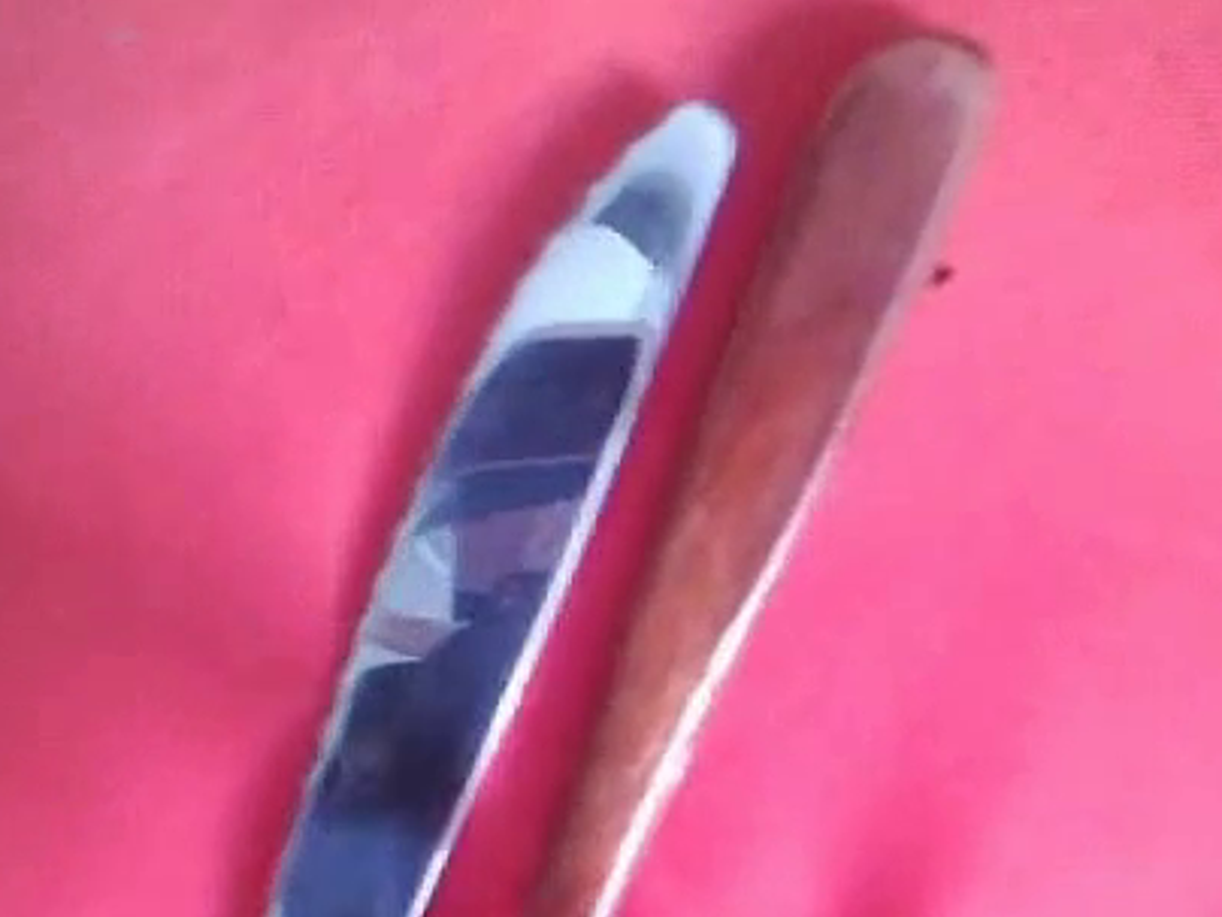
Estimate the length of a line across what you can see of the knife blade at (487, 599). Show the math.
Real size ≈ 1.7 cm
Opposite edges: (386, 556), (550, 627)
Size in the image = √((550 - 386)² + (627 - 556)²) = 179 px
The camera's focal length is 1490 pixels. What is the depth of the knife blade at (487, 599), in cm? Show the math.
Distance = focal length · real size / size in the image = 1490 · 1.7 / 179 = 14.2 cm
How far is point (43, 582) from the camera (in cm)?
14.4
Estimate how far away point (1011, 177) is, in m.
0.135
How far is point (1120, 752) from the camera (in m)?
0.141
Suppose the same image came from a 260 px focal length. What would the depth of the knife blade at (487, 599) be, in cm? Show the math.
Distance = focal length · real size / size in the image = 260 · 1.7 / 179 = 2.5 cm
